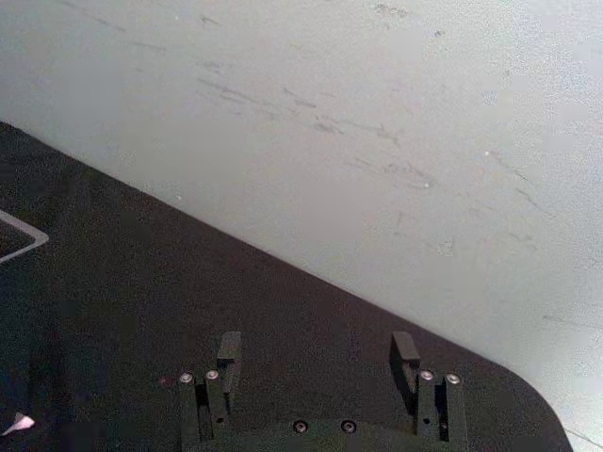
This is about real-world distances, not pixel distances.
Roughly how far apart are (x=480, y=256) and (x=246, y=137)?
11.38 inches

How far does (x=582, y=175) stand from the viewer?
346 millimetres

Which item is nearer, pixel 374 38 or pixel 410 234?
pixel 374 38

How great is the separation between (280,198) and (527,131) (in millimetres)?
259

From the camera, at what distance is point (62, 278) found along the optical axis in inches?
12.25

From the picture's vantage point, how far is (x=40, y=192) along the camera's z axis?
397mm

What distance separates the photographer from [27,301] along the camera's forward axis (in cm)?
28.1

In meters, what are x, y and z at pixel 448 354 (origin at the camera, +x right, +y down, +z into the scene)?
(0.168, 0.146, 0.418)

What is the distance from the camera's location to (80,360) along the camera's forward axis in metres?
0.260

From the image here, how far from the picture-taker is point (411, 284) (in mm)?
433

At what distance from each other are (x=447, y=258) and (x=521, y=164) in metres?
0.121

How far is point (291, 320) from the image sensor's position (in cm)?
37.2

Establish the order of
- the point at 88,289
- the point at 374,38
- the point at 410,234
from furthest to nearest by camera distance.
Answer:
the point at 410,234 > the point at 374,38 > the point at 88,289

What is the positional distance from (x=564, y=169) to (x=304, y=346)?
0.297m

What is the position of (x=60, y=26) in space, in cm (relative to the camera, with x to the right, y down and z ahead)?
(-28.0, -23.5, 43.2)

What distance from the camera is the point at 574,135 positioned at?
0.335 metres

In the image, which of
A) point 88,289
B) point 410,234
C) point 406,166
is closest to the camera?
point 88,289

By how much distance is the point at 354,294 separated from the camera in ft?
1.499

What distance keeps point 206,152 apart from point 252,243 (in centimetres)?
12.5

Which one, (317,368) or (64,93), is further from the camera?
(64,93)

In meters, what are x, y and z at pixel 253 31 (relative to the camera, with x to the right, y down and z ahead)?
(-0.046, -0.199, 0.377)

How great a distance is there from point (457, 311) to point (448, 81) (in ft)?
0.833
